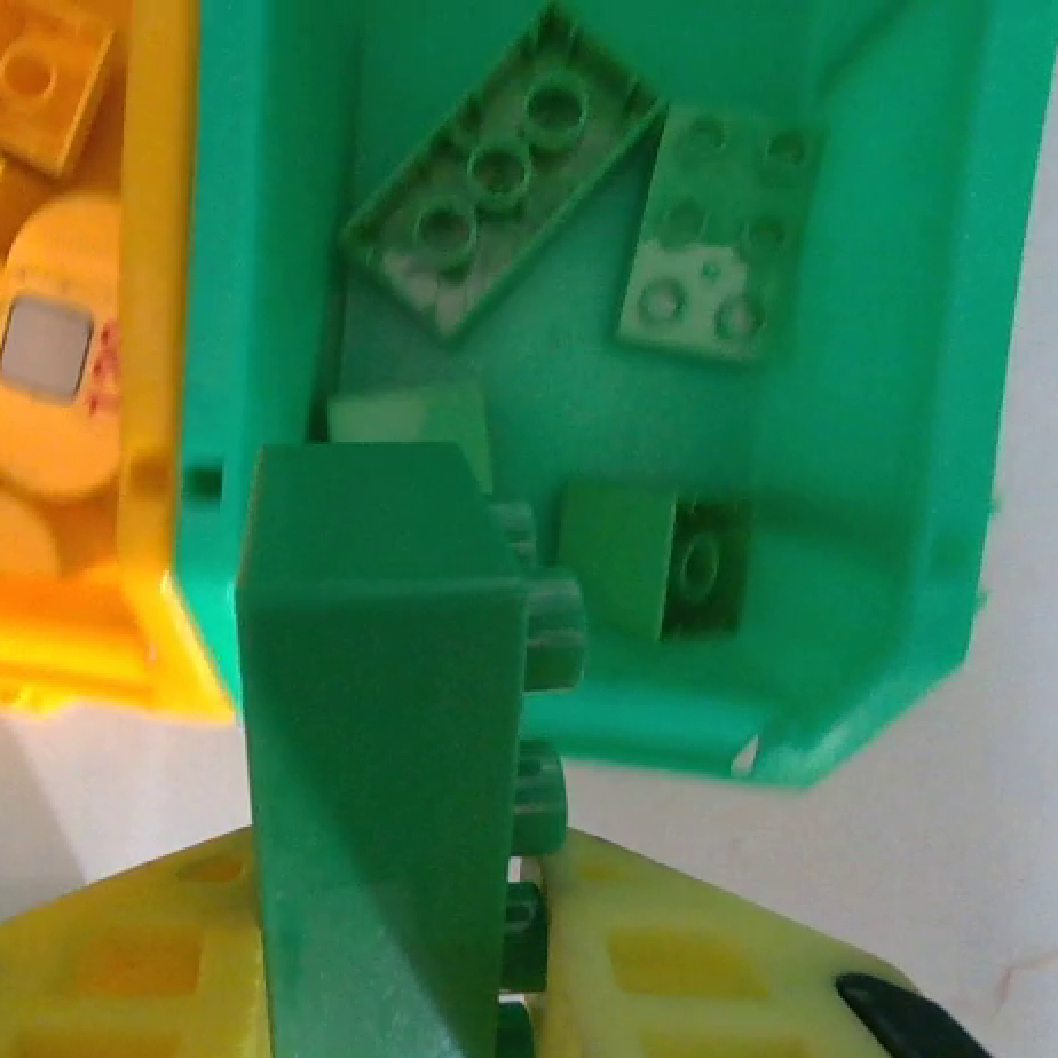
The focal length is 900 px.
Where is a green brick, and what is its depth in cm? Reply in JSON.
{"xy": [367, 756], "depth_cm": 6.3}
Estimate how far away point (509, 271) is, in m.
0.190
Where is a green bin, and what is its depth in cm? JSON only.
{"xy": [882, 527], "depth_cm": 14.2}
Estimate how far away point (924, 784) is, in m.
0.210
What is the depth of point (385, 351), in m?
0.210
